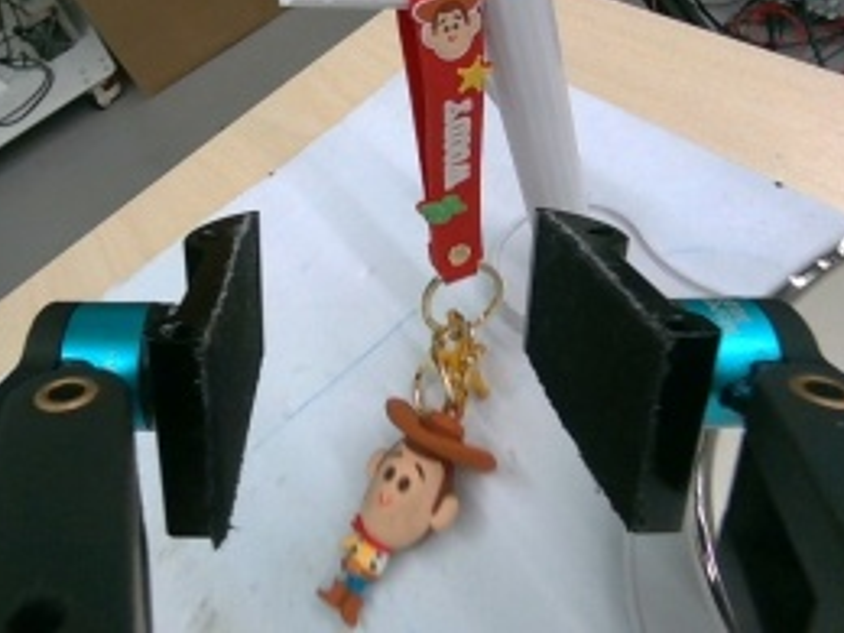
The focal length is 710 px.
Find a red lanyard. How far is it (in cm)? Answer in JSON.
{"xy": [443, 21], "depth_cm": 16.7}
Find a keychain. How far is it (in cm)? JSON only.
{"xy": [407, 511], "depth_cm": 22.0}
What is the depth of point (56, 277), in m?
0.423
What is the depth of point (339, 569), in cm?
23.7
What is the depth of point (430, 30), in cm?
16.7
